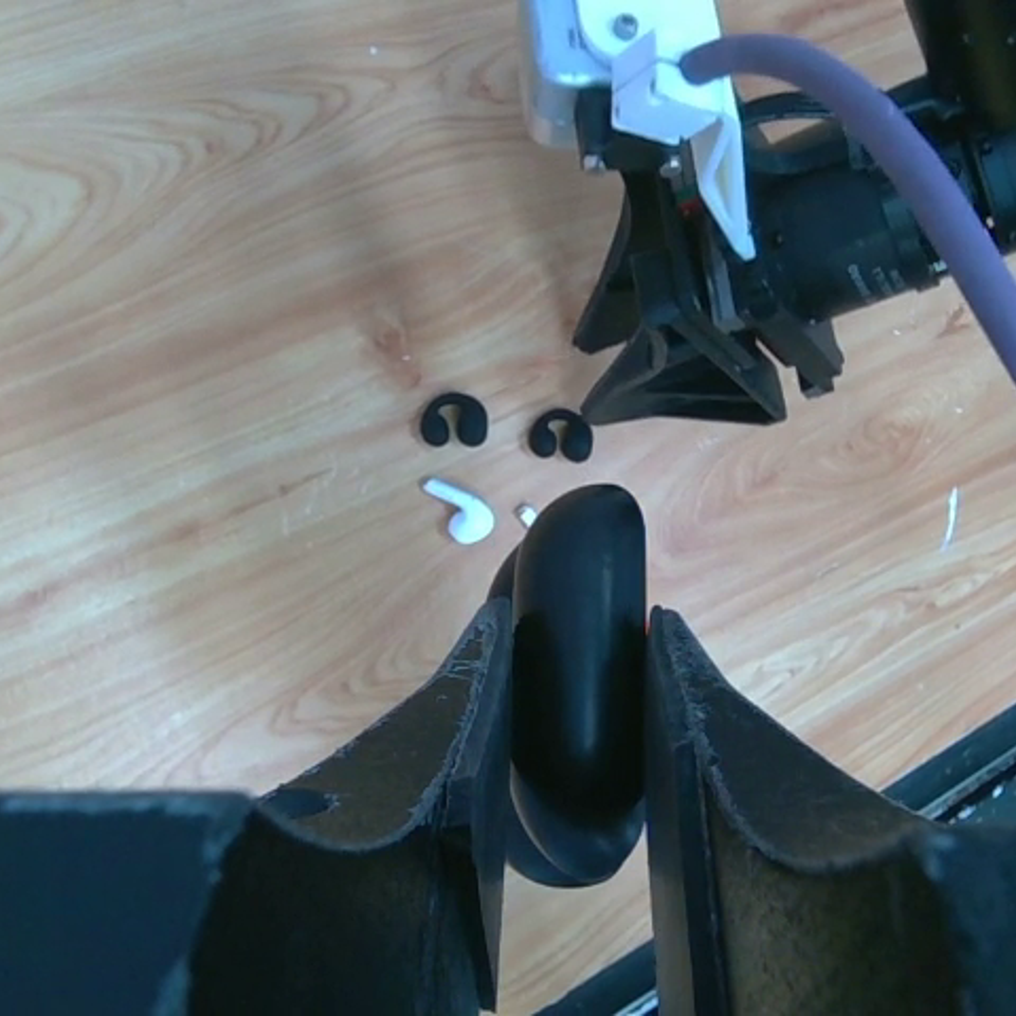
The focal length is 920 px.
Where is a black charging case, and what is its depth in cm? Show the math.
Pixel: (587, 555)
Endpoints: (570, 492), (570, 885)
Apparent size = 885 − 492 = 393 px
Physical size ≈ 6.3 cm
Depth = focal length × physical size / apparent size = 920 × 6.3 / 393 = 14.7 cm
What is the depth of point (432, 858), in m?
0.066
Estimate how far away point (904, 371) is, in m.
0.455
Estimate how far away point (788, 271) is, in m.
0.268
